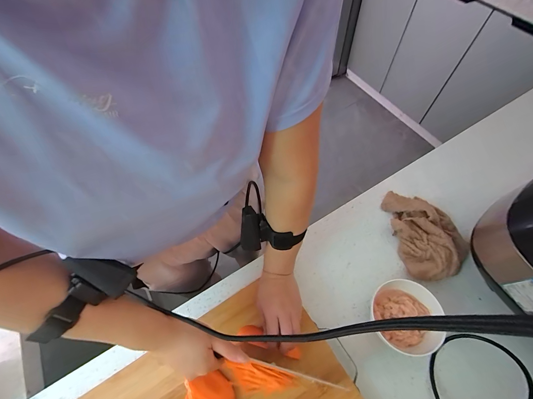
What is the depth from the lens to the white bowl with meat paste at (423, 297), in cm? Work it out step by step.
Edges: (408, 279), (408, 356)
Actual size parallel to the image plane ≈ 13.6 cm
Apparent size = 356 − 279 = 77 px
Focal length ≈ 250 px
Depth = focal length × actual size ÷ apparent size = 250 × 13.6 ÷ 77 = 44.2 cm
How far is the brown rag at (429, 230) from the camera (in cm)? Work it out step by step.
Edges: (392, 191), (425, 281)
Actual size parallel to the image plane ≈ 20.4 cm
Apparent size = √((425 − 392)² + (281 − 191)²) = 96 px
Depth = focal length × actual size ÷ apparent size = 250 × 20.4 ÷ 96 = 53.1 cm
